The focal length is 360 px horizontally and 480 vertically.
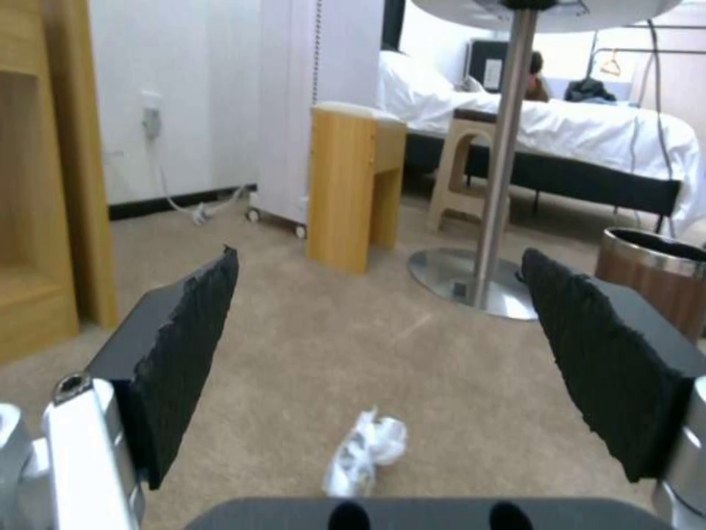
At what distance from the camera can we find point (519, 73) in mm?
1111

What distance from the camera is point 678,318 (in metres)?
0.749
